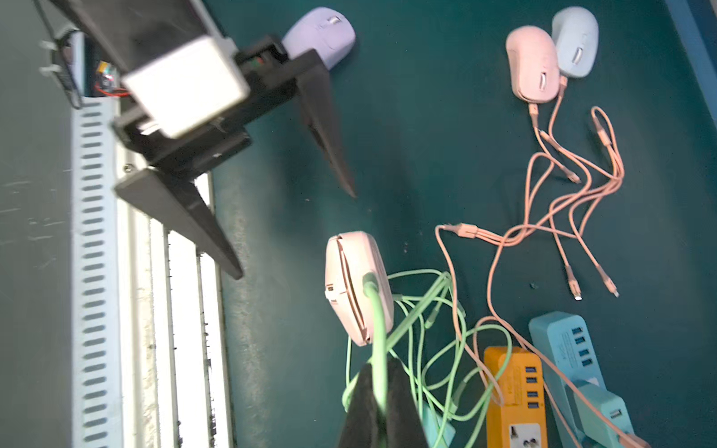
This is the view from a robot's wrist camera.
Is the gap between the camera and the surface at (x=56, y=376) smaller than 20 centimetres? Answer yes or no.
no
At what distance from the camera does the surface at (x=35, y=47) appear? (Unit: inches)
about 13.8 inches
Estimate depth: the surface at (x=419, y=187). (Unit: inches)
about 14.6 inches
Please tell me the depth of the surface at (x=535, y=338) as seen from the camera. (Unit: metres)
about 0.344 metres
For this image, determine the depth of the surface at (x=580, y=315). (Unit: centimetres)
about 36.4 centimetres
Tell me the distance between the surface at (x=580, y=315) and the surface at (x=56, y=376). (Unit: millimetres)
about 561 millimetres
